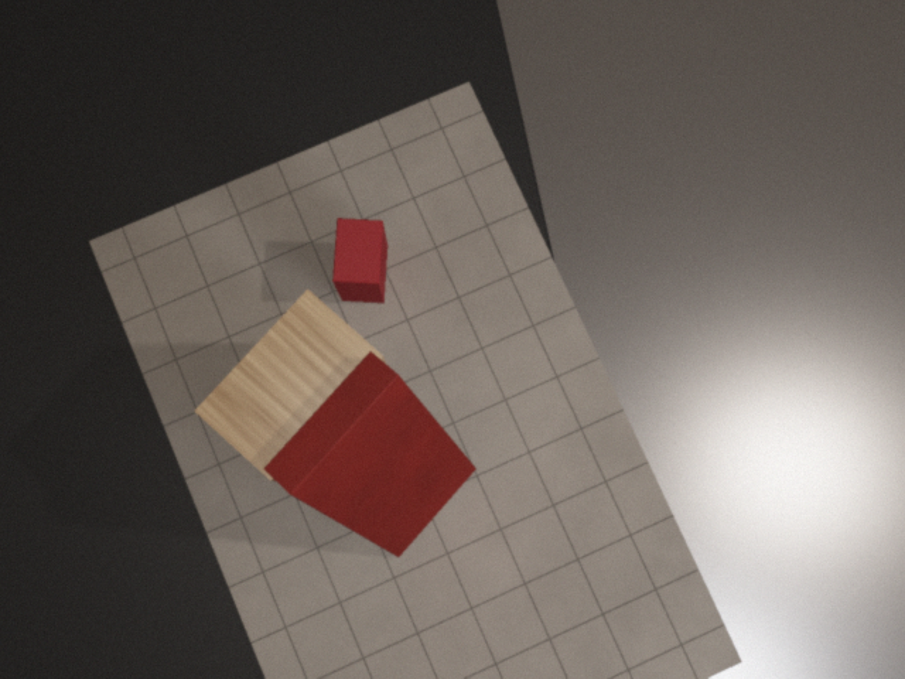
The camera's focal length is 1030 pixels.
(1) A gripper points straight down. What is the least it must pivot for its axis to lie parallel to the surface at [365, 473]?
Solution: 17 deg
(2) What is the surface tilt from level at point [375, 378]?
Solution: 17 deg
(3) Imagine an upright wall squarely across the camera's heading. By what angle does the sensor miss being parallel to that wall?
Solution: 81 deg
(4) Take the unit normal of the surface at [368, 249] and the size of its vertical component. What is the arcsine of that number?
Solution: 90 deg
